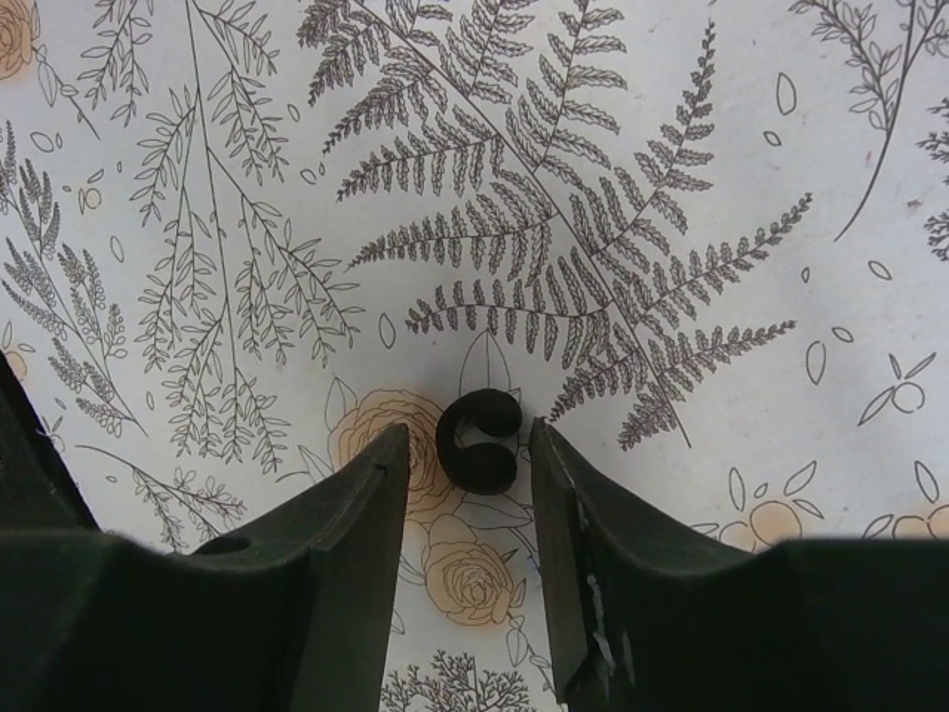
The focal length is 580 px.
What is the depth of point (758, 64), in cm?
12.5
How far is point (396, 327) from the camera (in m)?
0.157
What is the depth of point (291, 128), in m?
0.154
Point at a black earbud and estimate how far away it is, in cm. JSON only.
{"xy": [482, 467], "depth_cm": 15.6}
